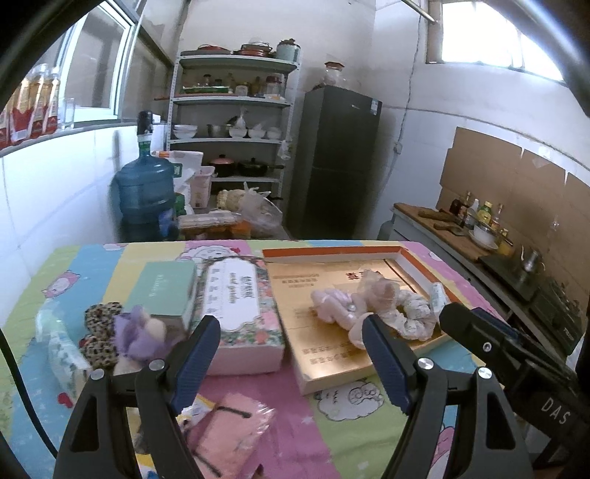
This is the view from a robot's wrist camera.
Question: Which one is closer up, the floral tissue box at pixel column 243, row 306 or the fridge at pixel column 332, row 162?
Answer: the floral tissue box

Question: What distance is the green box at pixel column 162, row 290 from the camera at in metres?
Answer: about 0.197 m

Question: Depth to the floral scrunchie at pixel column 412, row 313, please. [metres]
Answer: about 0.281 m

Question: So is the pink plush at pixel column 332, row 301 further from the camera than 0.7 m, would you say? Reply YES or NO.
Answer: NO

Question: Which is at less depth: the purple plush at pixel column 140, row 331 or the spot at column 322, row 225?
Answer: the purple plush at pixel column 140, row 331

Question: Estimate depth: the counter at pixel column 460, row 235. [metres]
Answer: about 0.919 m

